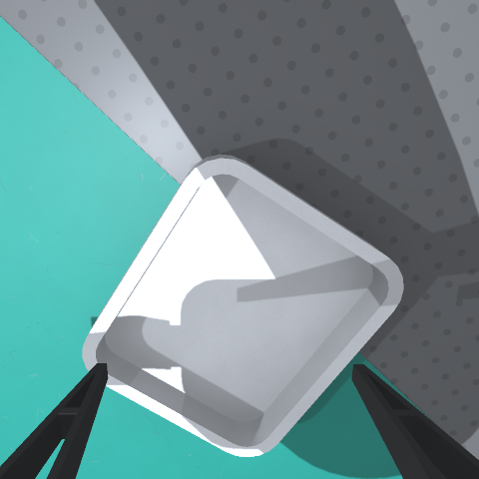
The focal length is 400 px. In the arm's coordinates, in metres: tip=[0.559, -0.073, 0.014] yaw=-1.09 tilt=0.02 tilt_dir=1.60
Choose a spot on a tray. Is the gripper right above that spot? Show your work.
Tray: at (240, 308)
Where the gripper would land: (224, 315)
Error right in the picture ≈ 0.009 m
Error up in the picture ≈ 0.003 m
Picture right, in the arm's axes = (cos(yaw), sin(yaw)) = (cos(-1.09), sin(-1.09)) = (0.462, -0.887)
Picture up, in the arm's axes = (-sin(yaw), cos(yaw)) = (0.887, 0.462)
Move = error right × picture right + error up × picture up = 0.009 × (0.462, -0.887) + 0.003 × (0.887, 0.462) = (0.007, -0.007) m
Goal = tip + move = (0.559, -0.073) + (0.007, -0.007) = (0.566, -0.080) m
Distance to move = √(0.007² + (-0.007)²) = 0.010 m
Lined up (within 0.02 m)? 0.010 < 0.02, so yes
